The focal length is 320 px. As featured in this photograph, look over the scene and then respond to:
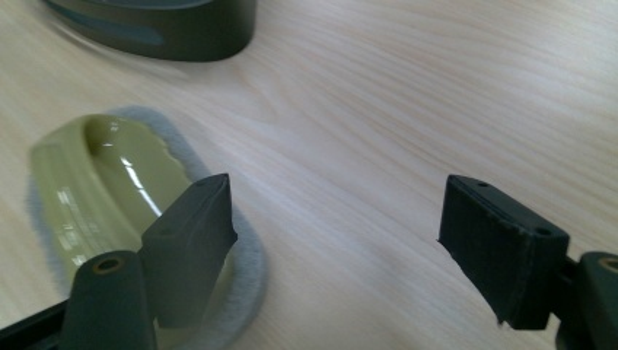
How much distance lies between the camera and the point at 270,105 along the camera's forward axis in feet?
0.640

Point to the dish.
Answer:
(94, 175)

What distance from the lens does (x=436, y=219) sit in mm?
161

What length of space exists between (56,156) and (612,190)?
26.0cm

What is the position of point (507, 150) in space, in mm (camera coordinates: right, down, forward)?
(109, -13, 172)

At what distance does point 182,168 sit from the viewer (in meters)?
0.154

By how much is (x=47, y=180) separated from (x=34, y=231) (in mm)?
71

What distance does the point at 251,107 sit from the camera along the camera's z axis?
0.641ft

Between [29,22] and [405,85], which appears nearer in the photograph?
[405,85]

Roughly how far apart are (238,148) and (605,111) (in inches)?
8.22

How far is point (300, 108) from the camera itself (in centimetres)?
19.3

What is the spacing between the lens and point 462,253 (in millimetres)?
90

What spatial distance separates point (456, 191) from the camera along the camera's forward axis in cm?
9.1

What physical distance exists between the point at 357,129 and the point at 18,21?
10.74 inches

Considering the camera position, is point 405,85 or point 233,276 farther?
point 405,85

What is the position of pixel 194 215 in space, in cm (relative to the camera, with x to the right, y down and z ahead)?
(-2.7, 1.0, 7.5)

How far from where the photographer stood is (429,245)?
156mm

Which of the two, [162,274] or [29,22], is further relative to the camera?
[29,22]
